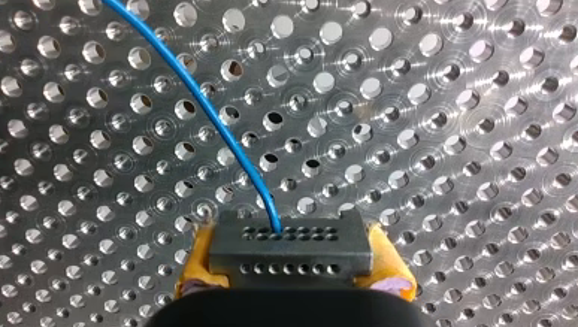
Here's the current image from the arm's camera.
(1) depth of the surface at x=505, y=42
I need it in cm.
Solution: About 18.2 centimeters.
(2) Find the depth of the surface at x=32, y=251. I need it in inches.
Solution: About 9.5 inches.
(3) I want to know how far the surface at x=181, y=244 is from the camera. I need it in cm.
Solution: About 23.1 centimeters.
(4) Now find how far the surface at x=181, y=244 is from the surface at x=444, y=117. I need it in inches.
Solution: About 5.6 inches.
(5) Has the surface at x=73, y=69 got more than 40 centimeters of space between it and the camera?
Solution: No.
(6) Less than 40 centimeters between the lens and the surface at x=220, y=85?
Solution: Yes.
